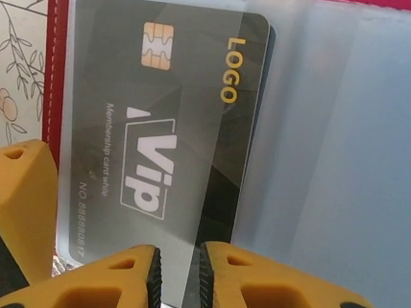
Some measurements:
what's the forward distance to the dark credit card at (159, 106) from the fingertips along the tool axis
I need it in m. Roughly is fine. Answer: About 0.02 m, forward only.
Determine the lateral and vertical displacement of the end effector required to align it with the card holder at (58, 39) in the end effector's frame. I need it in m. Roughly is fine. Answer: The offset is 0.04 m left and 0.05 m up.
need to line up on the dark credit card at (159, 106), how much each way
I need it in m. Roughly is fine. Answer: Move 0.01 m left and 0.03 m up.
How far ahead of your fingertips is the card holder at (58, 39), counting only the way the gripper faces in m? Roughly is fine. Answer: Looks like 0.04 m.
